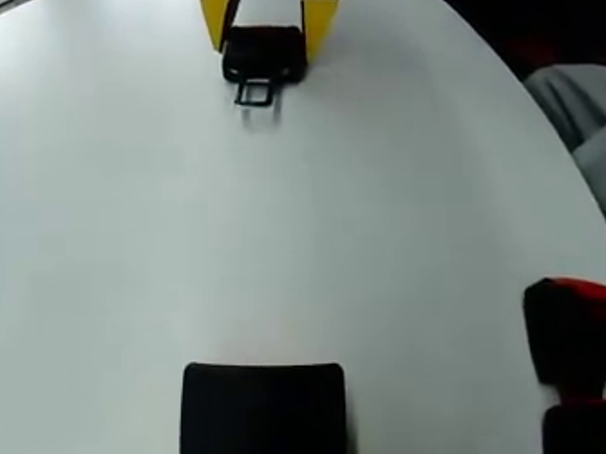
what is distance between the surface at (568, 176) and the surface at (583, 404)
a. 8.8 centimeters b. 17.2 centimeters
b
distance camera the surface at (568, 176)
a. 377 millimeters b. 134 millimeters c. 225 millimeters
c
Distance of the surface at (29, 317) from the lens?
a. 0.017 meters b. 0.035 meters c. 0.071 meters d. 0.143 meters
d
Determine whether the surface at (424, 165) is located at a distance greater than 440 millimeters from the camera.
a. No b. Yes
a
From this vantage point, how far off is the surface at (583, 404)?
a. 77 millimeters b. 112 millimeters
b
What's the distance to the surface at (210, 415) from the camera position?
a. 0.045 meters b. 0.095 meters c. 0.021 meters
b
